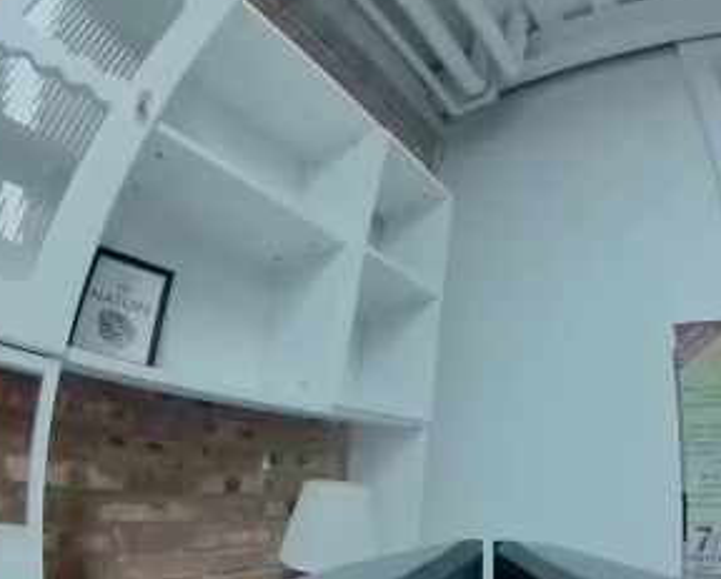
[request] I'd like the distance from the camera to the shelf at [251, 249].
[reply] ~82.9 centimetres
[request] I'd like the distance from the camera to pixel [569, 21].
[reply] ~128.5 centimetres
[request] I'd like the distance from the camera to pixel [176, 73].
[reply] ~53.5 centimetres
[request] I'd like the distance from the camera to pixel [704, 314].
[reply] ~68.2 centimetres
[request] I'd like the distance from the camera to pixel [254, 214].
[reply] ~70.9 centimetres
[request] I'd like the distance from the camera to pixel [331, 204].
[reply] ~85.9 centimetres
